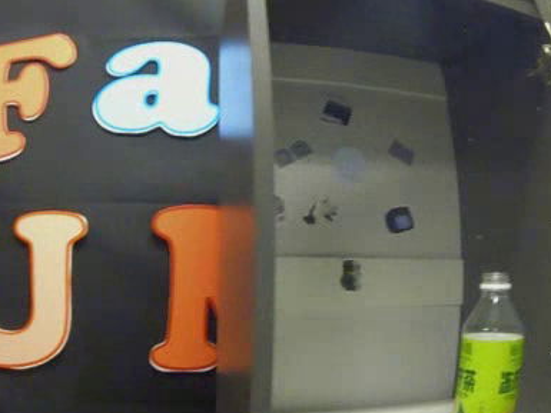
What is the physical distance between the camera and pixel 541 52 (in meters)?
0.485

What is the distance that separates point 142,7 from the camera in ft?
2.797

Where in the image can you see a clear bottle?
(487,373)

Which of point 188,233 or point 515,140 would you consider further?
point 188,233

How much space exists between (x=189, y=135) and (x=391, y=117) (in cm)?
33.8

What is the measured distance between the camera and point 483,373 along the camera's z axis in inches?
14.53

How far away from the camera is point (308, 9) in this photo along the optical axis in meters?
0.572

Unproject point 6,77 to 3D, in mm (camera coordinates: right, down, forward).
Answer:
(-491, -299, 733)

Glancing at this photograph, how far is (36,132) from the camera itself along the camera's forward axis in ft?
2.343

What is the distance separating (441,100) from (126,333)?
2.249 feet

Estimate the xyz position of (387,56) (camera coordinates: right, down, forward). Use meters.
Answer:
(0.196, -0.290, 0.726)

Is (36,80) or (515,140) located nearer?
(515,140)

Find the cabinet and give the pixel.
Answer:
(245, 349)

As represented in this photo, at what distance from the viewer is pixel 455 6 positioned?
1.712ft

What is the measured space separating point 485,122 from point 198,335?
585 millimetres

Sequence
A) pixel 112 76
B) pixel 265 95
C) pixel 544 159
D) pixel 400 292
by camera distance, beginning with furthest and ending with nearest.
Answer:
pixel 112 76, pixel 400 292, pixel 544 159, pixel 265 95

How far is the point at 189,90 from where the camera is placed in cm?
80.3

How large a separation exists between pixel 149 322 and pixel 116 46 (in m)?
0.590

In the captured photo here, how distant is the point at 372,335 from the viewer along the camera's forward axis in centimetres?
61.9
